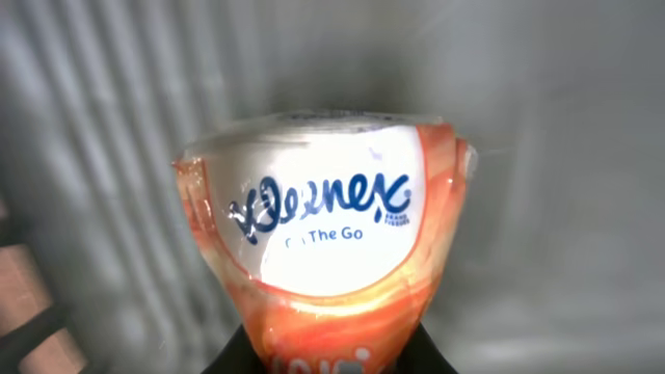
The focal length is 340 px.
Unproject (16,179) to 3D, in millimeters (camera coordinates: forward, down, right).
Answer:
(109, -3, -103)

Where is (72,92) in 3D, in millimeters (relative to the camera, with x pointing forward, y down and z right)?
(109, -31, -85)

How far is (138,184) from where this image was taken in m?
0.119

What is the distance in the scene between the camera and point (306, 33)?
0.103 m

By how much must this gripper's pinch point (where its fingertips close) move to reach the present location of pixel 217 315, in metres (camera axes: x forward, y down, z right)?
(0.043, 0.019, -0.046)

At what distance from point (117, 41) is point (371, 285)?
0.348 feet

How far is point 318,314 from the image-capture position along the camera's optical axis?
6.2cm

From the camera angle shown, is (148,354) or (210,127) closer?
(210,127)

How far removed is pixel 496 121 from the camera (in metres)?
0.109

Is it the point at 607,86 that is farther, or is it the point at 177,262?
the point at 177,262

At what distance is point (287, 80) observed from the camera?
0.107 m

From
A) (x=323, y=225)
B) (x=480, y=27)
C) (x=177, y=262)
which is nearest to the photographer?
(x=323, y=225)

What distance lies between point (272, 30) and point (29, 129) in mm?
86

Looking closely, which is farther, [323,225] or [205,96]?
[205,96]

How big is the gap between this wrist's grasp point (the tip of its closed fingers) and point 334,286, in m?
0.037

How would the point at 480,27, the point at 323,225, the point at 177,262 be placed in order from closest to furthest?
the point at 323,225
the point at 480,27
the point at 177,262

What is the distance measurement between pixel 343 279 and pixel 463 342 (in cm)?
10.3

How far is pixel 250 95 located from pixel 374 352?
8.4 cm

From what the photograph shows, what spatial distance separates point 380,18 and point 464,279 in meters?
0.097

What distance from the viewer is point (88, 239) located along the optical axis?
0.124 meters

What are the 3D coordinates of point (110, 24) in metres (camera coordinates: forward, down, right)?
(0.102, -0.050, -0.068)

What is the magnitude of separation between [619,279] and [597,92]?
72 mm

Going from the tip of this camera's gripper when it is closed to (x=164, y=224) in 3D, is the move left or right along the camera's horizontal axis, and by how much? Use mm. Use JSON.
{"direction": "left", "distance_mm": 61}

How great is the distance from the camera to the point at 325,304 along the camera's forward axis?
0.062m

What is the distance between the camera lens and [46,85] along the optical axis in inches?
4.22

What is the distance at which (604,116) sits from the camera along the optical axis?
10.8 centimetres

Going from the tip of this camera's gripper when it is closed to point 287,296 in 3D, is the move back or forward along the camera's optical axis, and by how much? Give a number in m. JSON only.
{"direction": "back", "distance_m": 0.033}
